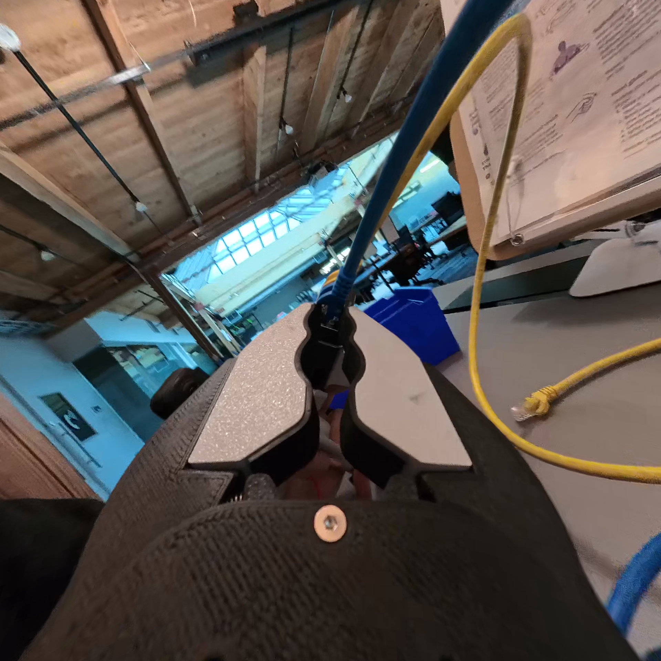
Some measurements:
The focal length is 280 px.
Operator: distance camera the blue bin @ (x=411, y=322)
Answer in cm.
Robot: 38.8 cm
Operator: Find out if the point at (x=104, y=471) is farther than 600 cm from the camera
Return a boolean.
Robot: false
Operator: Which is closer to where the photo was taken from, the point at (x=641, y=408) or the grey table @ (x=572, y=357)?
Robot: the point at (x=641, y=408)
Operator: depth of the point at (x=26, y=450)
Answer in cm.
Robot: 65.8 cm
